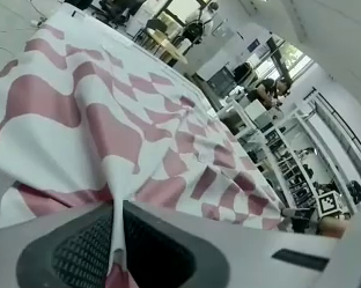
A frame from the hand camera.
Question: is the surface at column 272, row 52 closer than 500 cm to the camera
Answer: no

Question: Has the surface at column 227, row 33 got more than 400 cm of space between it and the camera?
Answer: yes

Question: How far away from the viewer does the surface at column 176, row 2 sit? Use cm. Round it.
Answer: 438 cm

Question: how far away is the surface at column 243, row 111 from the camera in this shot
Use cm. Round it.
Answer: 295 cm

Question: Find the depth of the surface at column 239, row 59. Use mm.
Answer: 6351 mm

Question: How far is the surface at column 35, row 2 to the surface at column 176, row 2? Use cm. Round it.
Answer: 404 cm

